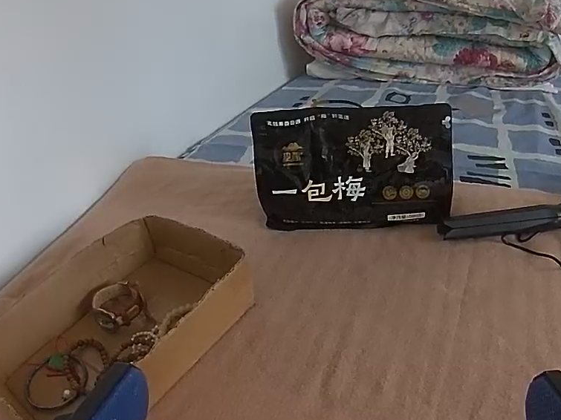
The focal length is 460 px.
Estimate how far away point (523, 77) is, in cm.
107.9
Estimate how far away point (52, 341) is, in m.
0.41
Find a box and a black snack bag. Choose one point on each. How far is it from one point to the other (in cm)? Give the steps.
Box: at (178, 266), depth ≈ 50.3 cm
Black snack bag: at (335, 165), depth ≈ 53.6 cm
Gap across the image ≈ 21.5 cm
Depth gap = 53.6 − 50.3 = 3.3 cm
Distance = √(gap across the image² + depth gap²) = √(21.5² + 3.3²) = 21.8 cm
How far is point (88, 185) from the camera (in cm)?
64.6
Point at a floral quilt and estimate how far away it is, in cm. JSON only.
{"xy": [459, 24], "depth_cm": 105.3}
